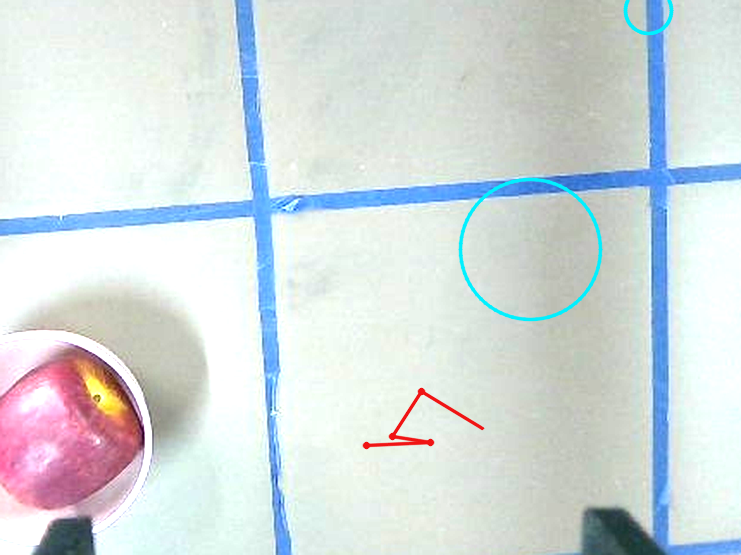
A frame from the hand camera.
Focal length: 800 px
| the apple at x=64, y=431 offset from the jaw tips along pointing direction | 24.2 cm. |
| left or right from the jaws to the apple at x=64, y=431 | Left. |
